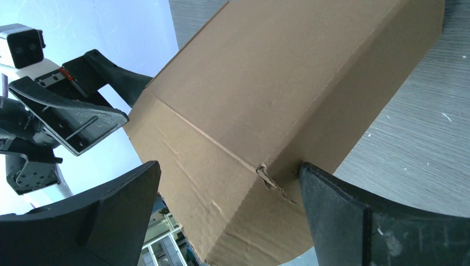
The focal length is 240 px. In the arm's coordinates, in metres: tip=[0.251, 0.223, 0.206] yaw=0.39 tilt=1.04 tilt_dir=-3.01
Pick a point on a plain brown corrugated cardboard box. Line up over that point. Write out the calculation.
Plain brown corrugated cardboard box: at (265, 101)
Spot straight below the gripper: (227, 165)
Gap right in the picture ≈ -0.014 m (measured in the arm's xy plane; from this camera angle, the point appears right of the landing spot)
Gap up in the picture ≈ 0.027 m
Picture right, in the arm's axes = (cos(yaw), sin(yaw)) = (cos(0.39), sin(0.39)) = (0.925, 0.380)
Picture up, in the arm's axes = (-sin(yaw), cos(yaw)) = (-0.380, 0.925)
Move = gap right * picture right + gap up * picture up = -0.014 * (0.925, 0.380) + 0.027 * (-0.380, 0.925) = (-0.023, 0.020) m
Target = tip + move = (0.251, 0.223) + (-0.023, 0.020) = (0.228, 0.243) m
Distance to move = sqrt((-0.023)^2 + 0.020^2) = 0.030 m
Lined up before moving (within 0.02 m)? 0.030 >= 0.02, so no
